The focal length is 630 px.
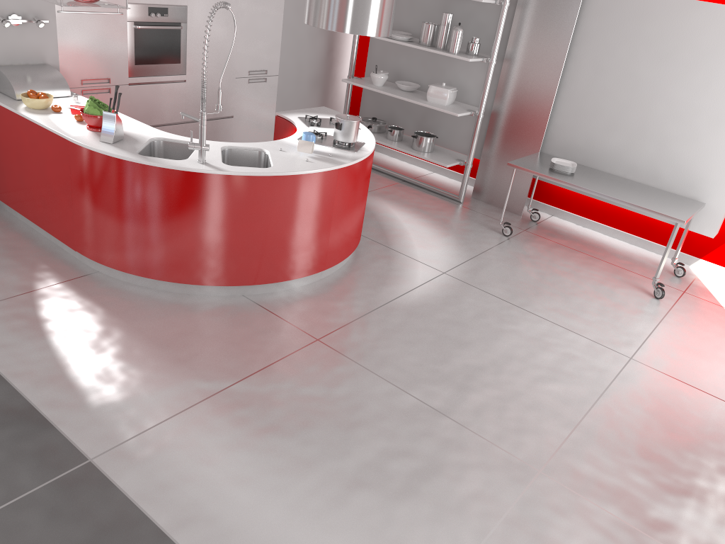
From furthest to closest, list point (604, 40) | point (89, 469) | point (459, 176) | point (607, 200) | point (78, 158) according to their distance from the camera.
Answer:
point (459, 176) > point (607, 200) > point (604, 40) > point (78, 158) > point (89, 469)

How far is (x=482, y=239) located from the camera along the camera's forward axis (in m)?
5.72

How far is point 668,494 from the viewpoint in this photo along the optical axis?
3113mm

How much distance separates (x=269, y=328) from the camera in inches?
154

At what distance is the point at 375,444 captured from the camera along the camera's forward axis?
3.13m

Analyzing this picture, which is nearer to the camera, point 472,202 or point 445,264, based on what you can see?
point 445,264

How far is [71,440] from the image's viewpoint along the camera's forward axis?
9.39 feet

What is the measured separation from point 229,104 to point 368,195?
1.69 m

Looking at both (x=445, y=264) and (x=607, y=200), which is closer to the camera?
(x=445, y=264)

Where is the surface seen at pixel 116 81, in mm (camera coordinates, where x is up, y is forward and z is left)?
(1610, 5298, 2076)

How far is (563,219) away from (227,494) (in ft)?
16.1

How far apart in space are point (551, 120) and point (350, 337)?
3.39m

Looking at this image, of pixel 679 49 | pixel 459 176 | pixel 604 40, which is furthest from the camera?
pixel 459 176

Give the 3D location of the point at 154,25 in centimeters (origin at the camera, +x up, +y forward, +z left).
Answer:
(211, 538, 178)

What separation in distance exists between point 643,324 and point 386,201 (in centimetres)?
266

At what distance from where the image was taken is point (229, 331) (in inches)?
151

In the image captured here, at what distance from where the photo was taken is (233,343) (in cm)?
372

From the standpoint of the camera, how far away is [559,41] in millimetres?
5730

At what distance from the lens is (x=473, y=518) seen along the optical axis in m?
2.79

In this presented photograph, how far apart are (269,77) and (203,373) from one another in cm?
414

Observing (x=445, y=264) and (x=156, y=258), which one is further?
(x=445, y=264)

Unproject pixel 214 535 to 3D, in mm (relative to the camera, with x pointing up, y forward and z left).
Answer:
(-1058, 2527, 594)

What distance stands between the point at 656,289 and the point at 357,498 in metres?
3.46
